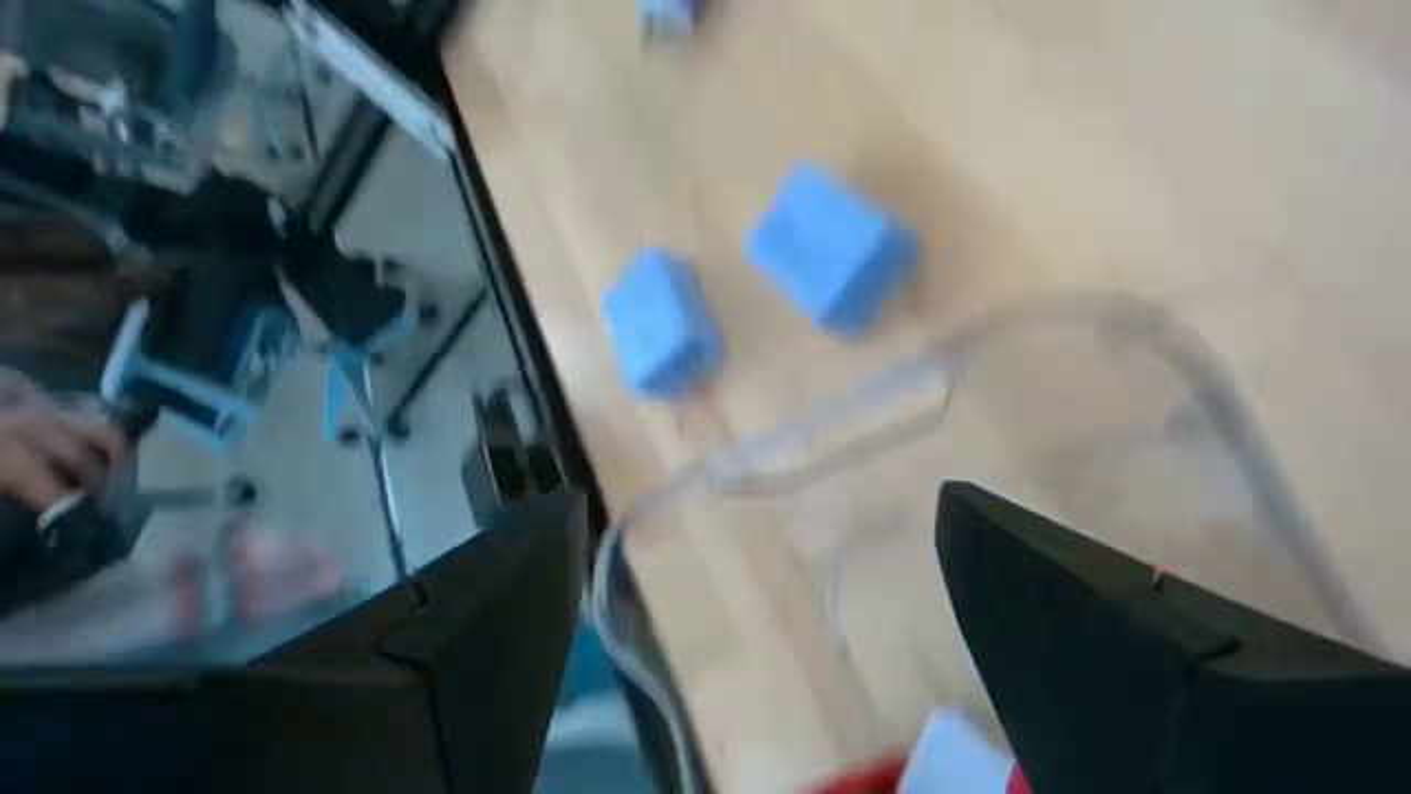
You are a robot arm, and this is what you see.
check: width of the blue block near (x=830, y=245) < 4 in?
yep

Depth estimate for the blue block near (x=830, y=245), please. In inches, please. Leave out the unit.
10.8

